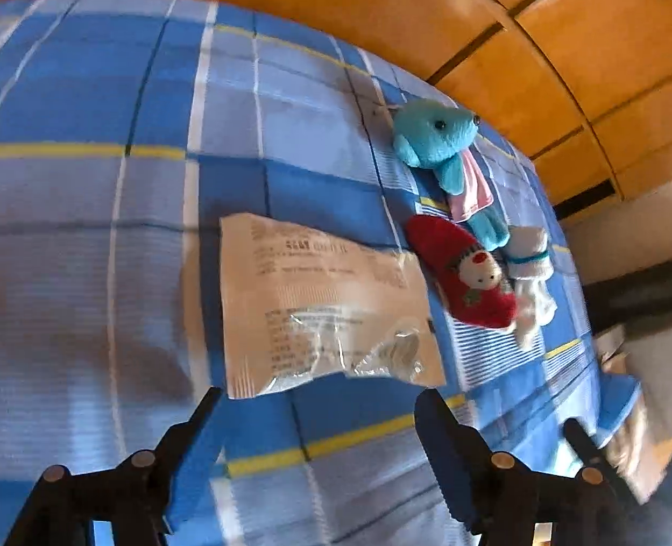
range to the spot at pixel 143,134 = 5.8 in
the spot at pixel 558,376 vs the spot at pixel 388,494 depth delta = 6.7 in
the spot at pixel 156,261 distance from lens = 5.2 in
nearer the camera, the spot at pixel 256,208 or the spot at pixel 537,87 = the spot at pixel 256,208
the spot at pixel 206,429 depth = 3.3 in
